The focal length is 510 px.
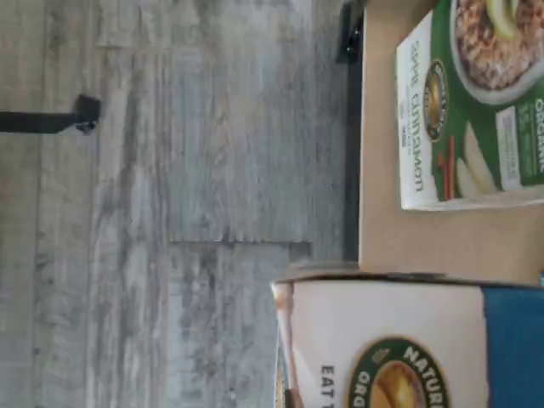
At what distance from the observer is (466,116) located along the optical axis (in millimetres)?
277

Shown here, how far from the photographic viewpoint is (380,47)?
40.4 centimetres

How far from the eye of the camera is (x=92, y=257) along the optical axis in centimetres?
46.2

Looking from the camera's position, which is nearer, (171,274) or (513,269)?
(513,269)

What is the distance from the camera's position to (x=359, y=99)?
16.62 inches

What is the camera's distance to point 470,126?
0.895ft

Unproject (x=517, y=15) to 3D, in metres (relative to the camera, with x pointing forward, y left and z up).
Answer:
(0.228, -0.105, 0.087)

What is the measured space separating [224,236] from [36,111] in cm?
20.6

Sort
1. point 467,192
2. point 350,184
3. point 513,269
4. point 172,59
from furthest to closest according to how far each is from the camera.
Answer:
point 172,59, point 350,184, point 513,269, point 467,192

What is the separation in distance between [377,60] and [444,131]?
12.3 cm

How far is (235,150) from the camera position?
1.559 ft

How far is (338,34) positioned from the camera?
0.487 m

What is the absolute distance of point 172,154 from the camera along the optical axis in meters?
0.472

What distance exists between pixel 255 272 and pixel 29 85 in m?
0.268

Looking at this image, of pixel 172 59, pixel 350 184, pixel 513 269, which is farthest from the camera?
pixel 172 59

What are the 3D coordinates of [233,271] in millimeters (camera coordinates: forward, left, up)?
(467, 42, -53)

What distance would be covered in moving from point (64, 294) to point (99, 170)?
11.5cm

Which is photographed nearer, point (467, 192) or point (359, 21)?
point (467, 192)

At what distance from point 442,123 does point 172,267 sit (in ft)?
0.887

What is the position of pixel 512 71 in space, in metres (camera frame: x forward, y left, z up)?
(0.233, -0.105, 0.064)

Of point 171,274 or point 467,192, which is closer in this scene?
point 467,192

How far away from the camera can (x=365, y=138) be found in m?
0.402
